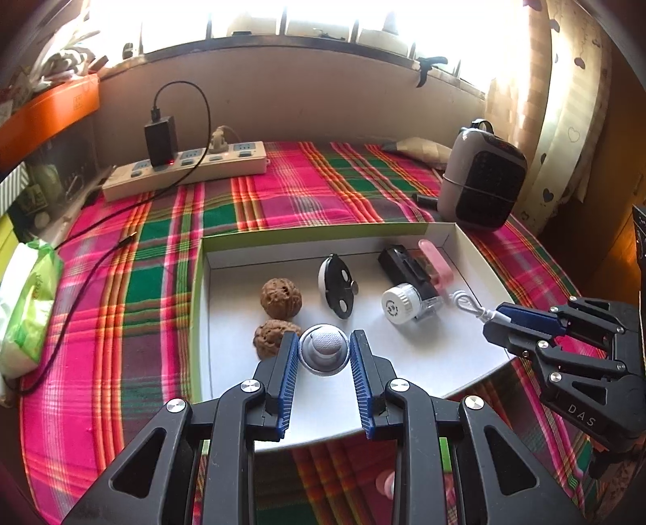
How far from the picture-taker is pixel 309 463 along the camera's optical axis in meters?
0.11

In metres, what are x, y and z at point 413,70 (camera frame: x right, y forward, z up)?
(0.194, 0.372, 0.435)

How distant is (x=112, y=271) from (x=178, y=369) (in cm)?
13.0

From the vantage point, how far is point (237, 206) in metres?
0.25

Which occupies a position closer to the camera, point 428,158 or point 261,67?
point 261,67

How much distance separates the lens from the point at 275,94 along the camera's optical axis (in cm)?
37.1

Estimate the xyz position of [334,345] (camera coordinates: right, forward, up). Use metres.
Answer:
(0.005, 0.101, -0.029)

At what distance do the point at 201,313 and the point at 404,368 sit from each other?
5.53 inches

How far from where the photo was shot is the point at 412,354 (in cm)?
16.5

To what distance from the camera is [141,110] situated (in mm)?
291

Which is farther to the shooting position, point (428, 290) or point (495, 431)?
point (428, 290)

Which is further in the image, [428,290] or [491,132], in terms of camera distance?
[491,132]

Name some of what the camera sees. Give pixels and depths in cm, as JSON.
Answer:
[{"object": "small round silver-grey knob", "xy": [324, 353], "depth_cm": 10.0}, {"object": "white tray", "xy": [464, 246], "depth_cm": 21.8}]

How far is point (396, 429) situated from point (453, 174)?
278 millimetres

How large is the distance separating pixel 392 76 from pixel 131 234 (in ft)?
1.76

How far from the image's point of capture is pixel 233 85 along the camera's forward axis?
334 millimetres

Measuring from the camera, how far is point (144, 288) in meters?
0.17

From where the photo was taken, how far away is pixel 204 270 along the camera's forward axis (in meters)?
0.17
